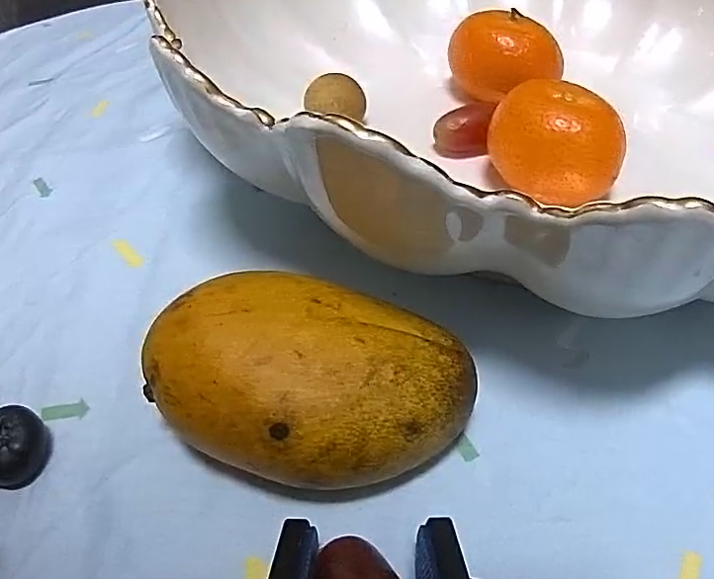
Prompt: Which object lies further away from the lens, the point at (187, 273) or the bowl located at (653, 262)?
Response: the point at (187, 273)

Prompt: What's the distance to the mango located at (310, 380) from the camera position?
Response: 11.8 centimetres

Prompt: In this picture, how far from the camera is the point at (341, 563)?
Response: 10.9 centimetres

Prompt: please estimate depth for the point at (390, 486)
Response: 13.2 centimetres

Prompt: distance from camera to the point at (323, 399)?
Response: 11.6 centimetres

Prompt: Which lies at the greater depth: the point at (528, 24) or the point at (322, 20)?
Response: the point at (322, 20)

Prompt: What's the camera depth reading for the point at (637, 311)?
Response: 12.7 centimetres

